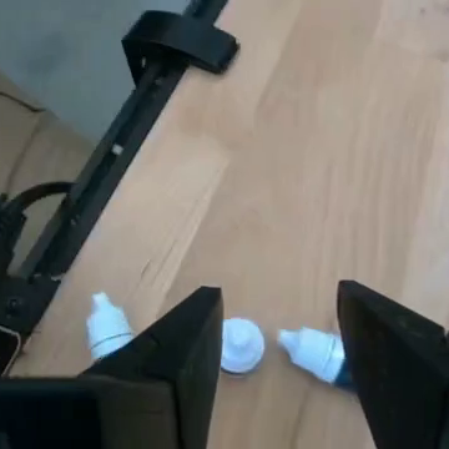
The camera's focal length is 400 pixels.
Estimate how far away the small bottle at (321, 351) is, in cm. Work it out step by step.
Real size ≈ 1.6 cm
Endpoints: (312, 373), (329, 333)
Size in the image = √((329 - 312)² + (373 - 333)²) = 43 px
Depth = focal length × real size / size in the image = 400 × 1.6 / 43 = 14.9 cm
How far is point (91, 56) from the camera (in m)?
1.17
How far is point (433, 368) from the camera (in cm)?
6.2
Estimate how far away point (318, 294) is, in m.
0.17
